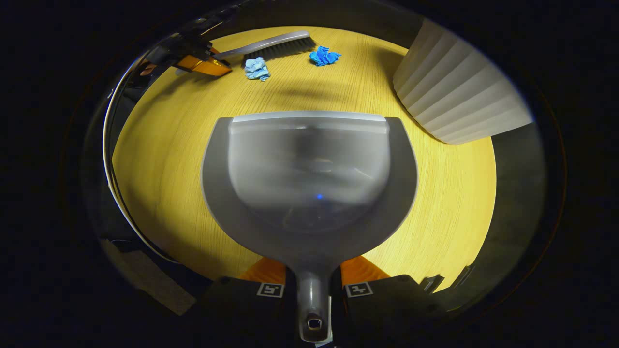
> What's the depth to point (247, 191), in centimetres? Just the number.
15.0
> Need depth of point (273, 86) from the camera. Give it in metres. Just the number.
0.175
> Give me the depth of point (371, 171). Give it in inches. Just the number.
6.1
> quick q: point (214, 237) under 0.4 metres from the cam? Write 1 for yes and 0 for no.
1
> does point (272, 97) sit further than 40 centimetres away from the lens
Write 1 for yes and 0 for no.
0
